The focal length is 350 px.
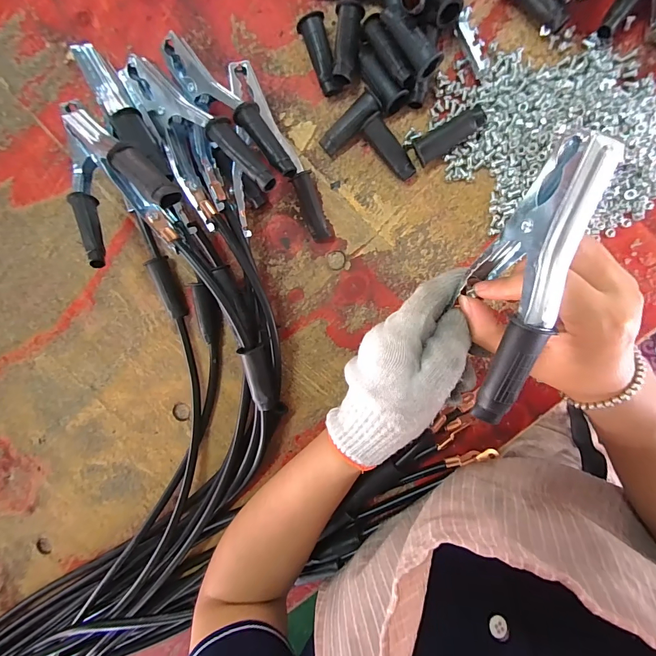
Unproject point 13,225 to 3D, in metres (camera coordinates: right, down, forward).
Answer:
(-0.328, -0.107, 0.368)

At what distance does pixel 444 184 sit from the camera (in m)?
0.331

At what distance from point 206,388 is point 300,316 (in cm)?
12.5

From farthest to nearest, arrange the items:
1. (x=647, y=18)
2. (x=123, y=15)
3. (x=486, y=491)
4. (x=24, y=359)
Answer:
1. (x=24, y=359)
2. (x=123, y=15)
3. (x=647, y=18)
4. (x=486, y=491)

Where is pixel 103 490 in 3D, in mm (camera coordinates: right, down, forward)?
(-254, 183, 398)

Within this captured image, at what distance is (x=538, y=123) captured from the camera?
30.3cm

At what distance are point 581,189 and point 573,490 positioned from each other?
260 mm

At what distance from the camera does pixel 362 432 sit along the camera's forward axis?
24.0 centimetres

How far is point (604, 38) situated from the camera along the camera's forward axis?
29.4cm

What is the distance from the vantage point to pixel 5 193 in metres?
0.364

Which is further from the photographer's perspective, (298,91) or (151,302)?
(151,302)

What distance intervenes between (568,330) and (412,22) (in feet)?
0.910

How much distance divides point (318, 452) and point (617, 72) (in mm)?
407

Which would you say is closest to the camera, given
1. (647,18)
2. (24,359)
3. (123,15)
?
(647,18)

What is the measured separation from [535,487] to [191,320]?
0.346 metres

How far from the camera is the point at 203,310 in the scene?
0.344 meters

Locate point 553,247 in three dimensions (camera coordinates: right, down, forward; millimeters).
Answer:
(107, -38, 167)

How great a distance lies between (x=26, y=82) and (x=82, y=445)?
0.380 metres

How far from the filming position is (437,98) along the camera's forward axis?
0.320m

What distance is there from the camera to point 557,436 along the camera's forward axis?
15.49 inches

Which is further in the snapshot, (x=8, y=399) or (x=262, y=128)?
(x=8, y=399)

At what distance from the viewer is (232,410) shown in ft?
1.234

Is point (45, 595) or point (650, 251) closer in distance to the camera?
point (650, 251)
